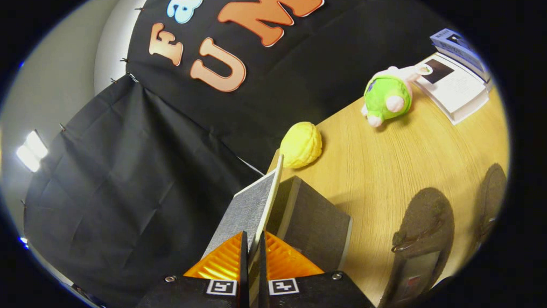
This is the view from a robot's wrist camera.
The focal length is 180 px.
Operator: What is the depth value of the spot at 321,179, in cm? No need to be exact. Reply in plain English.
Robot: The spot at 321,179 sits about 48 cm away.
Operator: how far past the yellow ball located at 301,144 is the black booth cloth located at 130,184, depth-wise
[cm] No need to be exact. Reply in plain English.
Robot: Depth difference is 22 cm.
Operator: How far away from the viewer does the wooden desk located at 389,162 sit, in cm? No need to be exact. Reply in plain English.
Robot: 31 cm from the camera.
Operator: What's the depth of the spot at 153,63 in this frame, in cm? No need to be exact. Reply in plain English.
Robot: 86 cm or so.
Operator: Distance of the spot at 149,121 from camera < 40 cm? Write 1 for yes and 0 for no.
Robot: 0
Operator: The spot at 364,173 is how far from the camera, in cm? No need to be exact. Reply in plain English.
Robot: About 36 cm.
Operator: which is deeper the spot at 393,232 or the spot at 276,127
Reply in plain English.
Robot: That would be the spot at 276,127.
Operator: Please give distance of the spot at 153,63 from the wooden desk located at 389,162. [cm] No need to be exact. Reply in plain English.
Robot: Approximately 141 cm.
